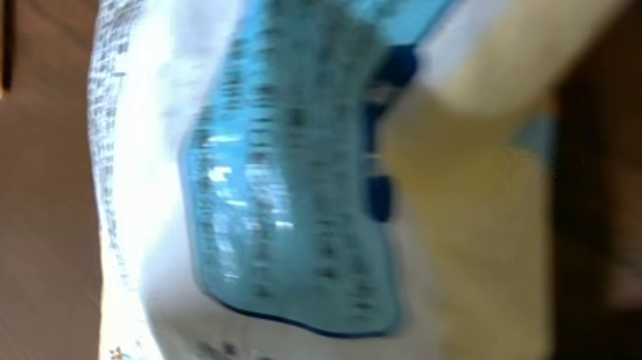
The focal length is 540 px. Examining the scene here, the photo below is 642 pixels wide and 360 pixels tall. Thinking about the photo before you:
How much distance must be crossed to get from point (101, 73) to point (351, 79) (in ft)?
0.181

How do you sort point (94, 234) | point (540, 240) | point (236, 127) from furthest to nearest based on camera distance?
point (94, 234)
point (540, 240)
point (236, 127)

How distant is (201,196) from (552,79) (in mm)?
50

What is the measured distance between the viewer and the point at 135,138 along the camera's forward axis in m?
0.087

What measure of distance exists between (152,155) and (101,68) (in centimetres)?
3.0

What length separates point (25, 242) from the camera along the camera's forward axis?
0.785 ft

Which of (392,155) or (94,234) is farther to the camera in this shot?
(94,234)

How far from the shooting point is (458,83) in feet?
0.237

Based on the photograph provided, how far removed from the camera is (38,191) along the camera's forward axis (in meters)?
0.227

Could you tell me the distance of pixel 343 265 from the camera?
0.067m

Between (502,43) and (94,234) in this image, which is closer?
(502,43)

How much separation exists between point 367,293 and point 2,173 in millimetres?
247

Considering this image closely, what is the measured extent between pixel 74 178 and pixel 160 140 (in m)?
0.146

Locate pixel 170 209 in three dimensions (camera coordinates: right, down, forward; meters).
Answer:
(-0.023, 0.004, 0.078)

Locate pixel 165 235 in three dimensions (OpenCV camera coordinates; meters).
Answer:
(-0.024, 0.009, 0.080)

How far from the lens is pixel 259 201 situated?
0.066m

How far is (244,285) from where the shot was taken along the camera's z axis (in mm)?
70

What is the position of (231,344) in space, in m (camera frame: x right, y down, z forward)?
(-0.013, 0.023, 0.074)

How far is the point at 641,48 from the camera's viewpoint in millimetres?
90

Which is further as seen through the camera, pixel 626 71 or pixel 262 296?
pixel 626 71

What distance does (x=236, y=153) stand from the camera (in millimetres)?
67

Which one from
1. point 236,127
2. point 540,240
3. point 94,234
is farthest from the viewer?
point 94,234
